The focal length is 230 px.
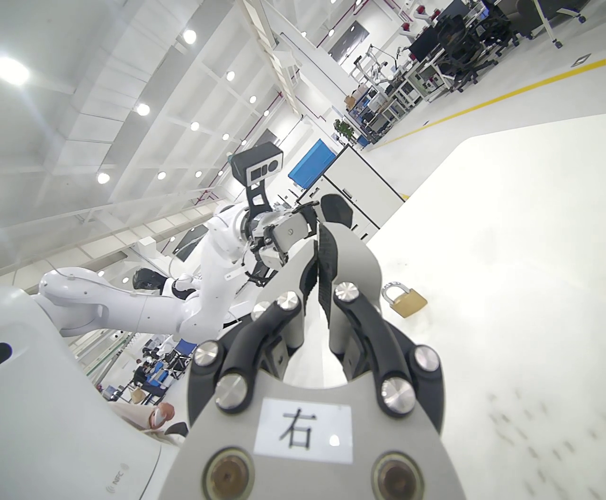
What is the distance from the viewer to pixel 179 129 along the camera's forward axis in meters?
4.260

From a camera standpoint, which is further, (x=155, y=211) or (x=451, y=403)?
(x=155, y=211)

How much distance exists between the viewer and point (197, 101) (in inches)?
162.06

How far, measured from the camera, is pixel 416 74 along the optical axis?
4.516m

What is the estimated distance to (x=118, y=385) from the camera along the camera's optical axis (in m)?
4.462

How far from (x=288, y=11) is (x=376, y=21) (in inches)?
104.11

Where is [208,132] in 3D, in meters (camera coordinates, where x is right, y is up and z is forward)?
(-2.269, 2.440, 5.005)

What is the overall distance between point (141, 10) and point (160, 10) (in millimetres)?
250

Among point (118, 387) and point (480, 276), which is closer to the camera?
point (480, 276)

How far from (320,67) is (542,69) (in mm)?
3917

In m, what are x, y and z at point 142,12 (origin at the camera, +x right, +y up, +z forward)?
(-1.881, 2.567, 2.215)

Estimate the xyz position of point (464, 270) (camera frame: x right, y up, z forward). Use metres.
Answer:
(0.219, -0.044, 0.308)

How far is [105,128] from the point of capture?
2982 mm

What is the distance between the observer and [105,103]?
2.716 m

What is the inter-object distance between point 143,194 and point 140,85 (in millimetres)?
2523

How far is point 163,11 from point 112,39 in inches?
27.44

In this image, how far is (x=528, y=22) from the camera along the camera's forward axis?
2.370 m

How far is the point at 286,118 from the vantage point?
19.963 ft

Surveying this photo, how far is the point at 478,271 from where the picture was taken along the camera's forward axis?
0.288 meters

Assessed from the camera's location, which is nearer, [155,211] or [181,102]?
[181,102]

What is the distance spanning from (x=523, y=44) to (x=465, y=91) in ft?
2.909

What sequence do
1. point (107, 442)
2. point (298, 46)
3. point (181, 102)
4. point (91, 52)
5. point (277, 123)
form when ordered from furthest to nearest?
point (277, 123) > point (298, 46) > point (181, 102) > point (91, 52) > point (107, 442)

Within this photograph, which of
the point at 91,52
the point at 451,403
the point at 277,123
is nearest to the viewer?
the point at 451,403
